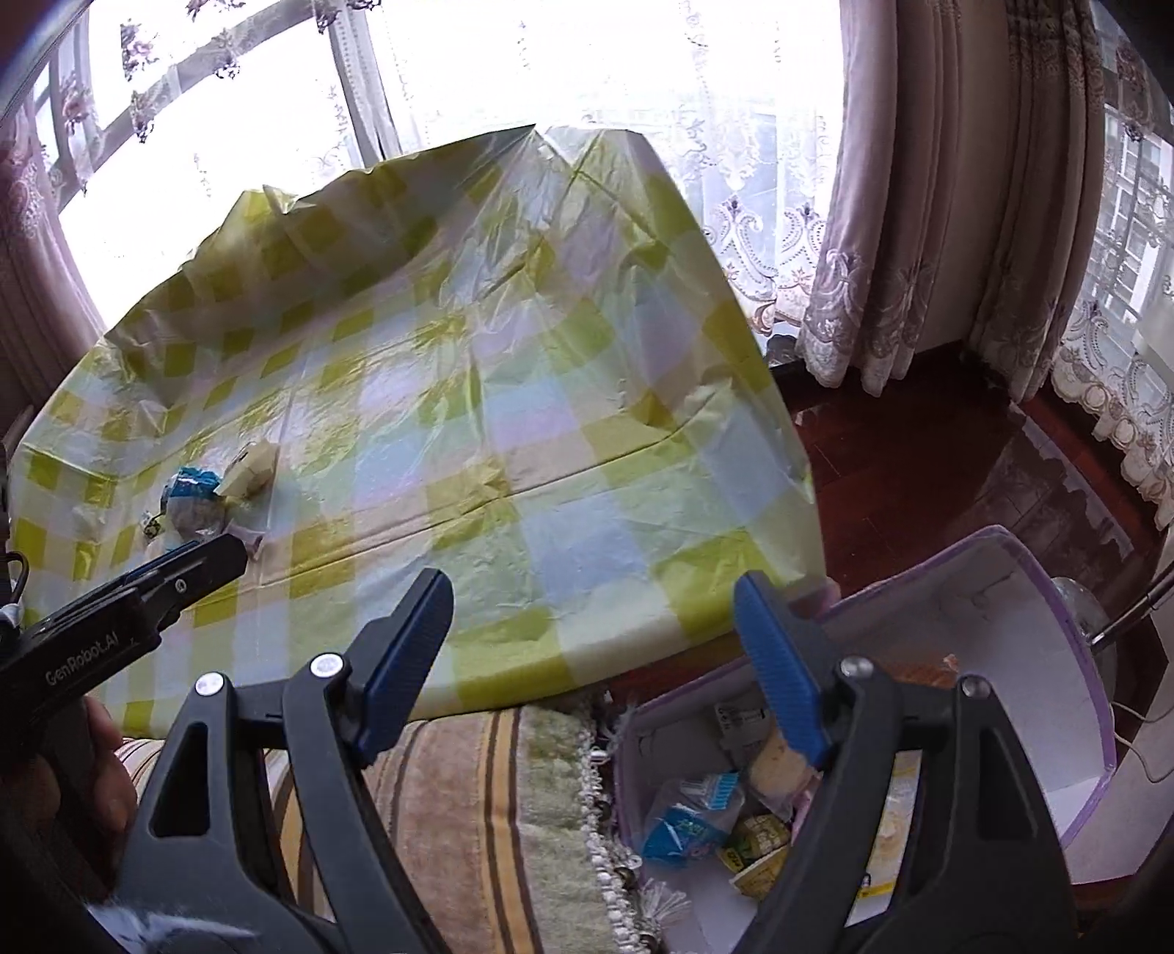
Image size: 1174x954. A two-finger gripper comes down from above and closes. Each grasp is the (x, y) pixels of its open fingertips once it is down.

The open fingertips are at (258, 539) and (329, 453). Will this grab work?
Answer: No

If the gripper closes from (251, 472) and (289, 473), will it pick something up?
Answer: Yes

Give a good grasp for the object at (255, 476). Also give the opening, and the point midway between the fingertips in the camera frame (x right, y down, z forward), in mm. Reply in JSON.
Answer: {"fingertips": [[227, 525], [291, 447]], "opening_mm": 89, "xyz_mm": [-277, 23, 298]}

